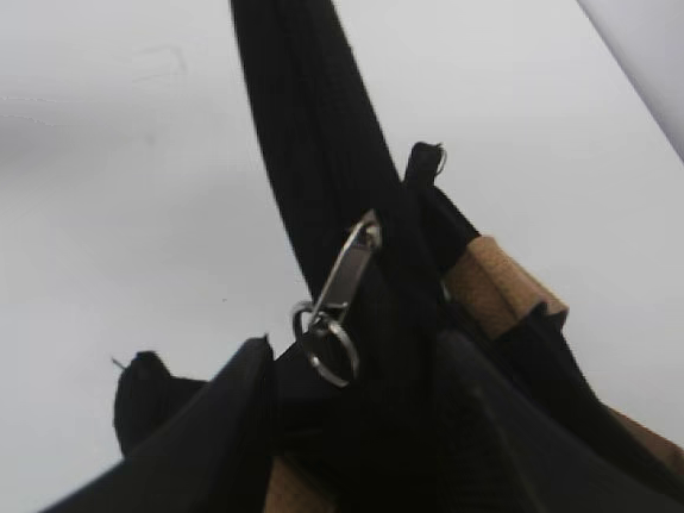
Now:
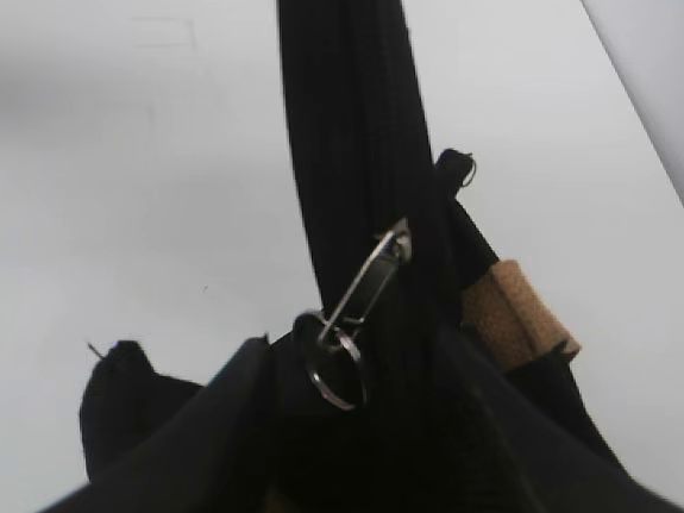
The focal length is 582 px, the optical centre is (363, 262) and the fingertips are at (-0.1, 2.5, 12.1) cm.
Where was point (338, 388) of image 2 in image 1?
[334, 367]
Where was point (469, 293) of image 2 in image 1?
[454, 271]
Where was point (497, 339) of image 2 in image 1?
[485, 310]
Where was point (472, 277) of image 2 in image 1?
[455, 255]
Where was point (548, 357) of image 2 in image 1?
[530, 321]
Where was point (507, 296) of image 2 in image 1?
[485, 269]
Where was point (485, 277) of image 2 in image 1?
[466, 254]
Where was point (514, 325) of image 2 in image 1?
[496, 295]
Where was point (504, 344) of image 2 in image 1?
[491, 314]
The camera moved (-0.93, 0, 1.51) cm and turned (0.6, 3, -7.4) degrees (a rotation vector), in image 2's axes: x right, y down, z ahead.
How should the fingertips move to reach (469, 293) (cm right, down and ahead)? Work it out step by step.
Same point in image 1: (454, 271)
Lens distortion: small
Without the rotation = (454, 271) rotated by (-0.6, -3, 7.4) degrees = (421, 287)
Parallax in x = 421 - 469 = -48 px
Pixels from centre = 421 - 363 = 58 px
Depth = (focal length * move right - pixels from centre * move ahead) / parallax = (582 * (-0.93) - 58 * 1.51) / (-48) = (-541.26 - 87.58) / (-48) = -628.84 / (-48) = 13.1 cm
Right of the camera = (x - centre x) * depth / focal length = (469 - 363) * 13.1 / 582 = 2.4 cm
Down from the camera = (y - centre y) * depth / focal length = (293 - 262) * 13.1 / 582 = 0.7 cm
Offset = (right, down, depth) - fingertips = (2.4, 0.7, 13.1) - (-0.1, 2.5, 12.1) = (2.5, -1.8, 1.0) cm
Between the fingers? no
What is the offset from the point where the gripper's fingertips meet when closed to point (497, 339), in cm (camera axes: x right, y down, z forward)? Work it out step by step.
Same point in image 1: (485, 310)
Lens distortion: small
Without the rotation = (485, 310) rotated by (-0.6, -3, 7.4) degrees = (446, 329)
Parallax in x = 446 - 497 = -51 px
Pixels from centre = 446 - 363 = 83 px
Depth = (focal length * move right - pixels from centre * move ahead) / parallax = (582 * (-0.93) - 83 * 1.51) / (-51) = (-541.26 - 125.33) / (-51) = -666.59 / (-51) = 13.1 cm
Right of the camera = (x - centre x) * depth / focal length = (497 - 363) * 13.1 / 582 = 3.0 cm
Down from the camera = (y - centre y) * depth / focal length = (339 - 262) * 13.1 / 582 = 1.7 cm
Offset = (right, down, depth) - fingertips = (3.0, 1.7, 13.1) - (-0.1, 2.5, 12.1) = (3.1, -0.8, 1.0) cm
Between the fingers? maybe
